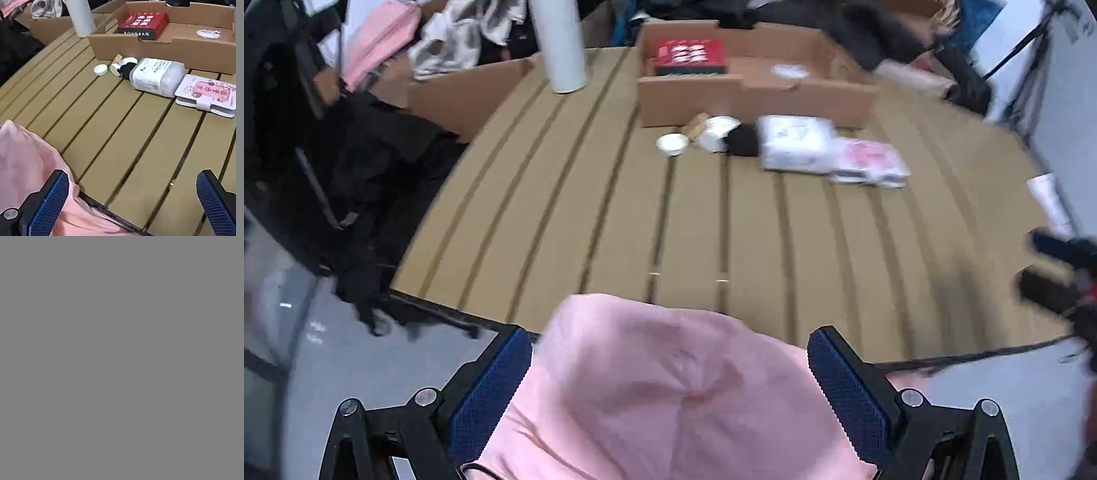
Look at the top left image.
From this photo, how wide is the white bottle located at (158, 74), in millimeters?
86 mm
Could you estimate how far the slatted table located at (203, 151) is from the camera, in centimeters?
27.4 cm
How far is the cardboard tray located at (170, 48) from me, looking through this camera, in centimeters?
37.3 cm
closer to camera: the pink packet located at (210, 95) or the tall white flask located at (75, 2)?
the pink packet
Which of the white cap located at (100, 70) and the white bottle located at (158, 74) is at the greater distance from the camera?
the white cap
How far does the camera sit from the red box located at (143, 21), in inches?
19.4 in
